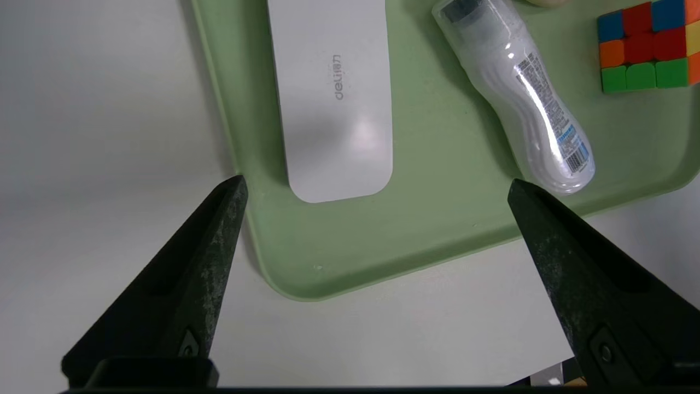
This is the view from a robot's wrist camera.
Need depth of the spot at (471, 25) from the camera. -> Roughly 195 mm
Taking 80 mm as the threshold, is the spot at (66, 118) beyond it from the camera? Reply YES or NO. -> YES
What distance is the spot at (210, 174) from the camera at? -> Roughly 204 mm
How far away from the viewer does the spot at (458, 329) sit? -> Roughly 278 mm
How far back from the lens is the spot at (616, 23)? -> Roughly 243 mm
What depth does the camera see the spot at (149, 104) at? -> Roughly 189 mm
